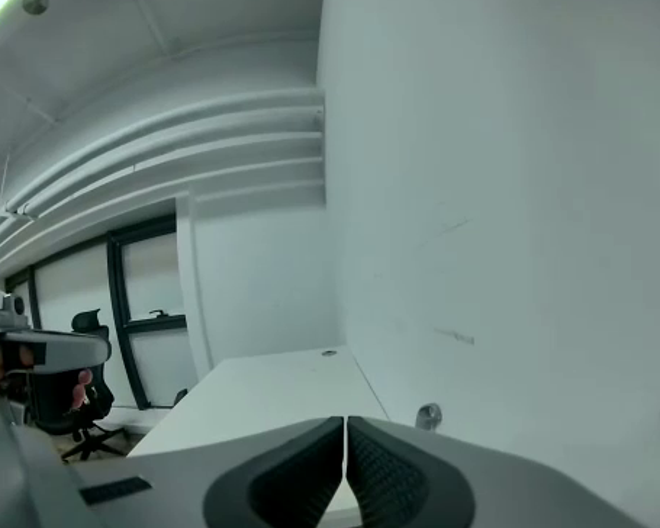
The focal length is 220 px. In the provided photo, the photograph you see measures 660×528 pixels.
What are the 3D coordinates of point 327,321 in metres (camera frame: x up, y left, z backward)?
(-0.393, 0.022, -1.477)

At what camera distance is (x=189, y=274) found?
140.4 centimetres

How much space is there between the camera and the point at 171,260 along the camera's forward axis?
170.0cm

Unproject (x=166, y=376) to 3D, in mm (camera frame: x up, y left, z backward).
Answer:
(-950, 1528, -1589)

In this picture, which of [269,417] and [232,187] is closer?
[269,417]

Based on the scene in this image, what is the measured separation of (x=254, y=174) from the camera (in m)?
1.527

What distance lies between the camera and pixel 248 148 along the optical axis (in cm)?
147.3

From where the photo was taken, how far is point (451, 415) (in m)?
0.182

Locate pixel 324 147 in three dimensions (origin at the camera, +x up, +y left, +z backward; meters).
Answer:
(0.708, 0.040, -1.299)

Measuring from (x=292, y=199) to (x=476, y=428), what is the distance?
156.2cm

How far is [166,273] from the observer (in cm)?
169.1

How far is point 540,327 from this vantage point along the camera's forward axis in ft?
0.326

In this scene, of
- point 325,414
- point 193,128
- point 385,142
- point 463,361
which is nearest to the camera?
point 463,361

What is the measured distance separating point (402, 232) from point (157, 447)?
666 mm

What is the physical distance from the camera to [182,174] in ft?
4.892

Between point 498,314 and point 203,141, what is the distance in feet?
5.406

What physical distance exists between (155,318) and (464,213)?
2.245 metres

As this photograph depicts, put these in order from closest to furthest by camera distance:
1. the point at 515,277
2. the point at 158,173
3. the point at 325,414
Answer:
the point at 515,277, the point at 325,414, the point at 158,173

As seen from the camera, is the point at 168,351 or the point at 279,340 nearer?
the point at 279,340

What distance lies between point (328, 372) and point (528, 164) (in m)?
0.756

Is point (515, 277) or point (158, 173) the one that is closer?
point (515, 277)

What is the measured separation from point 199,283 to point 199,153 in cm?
90.6

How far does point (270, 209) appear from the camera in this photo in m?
1.514
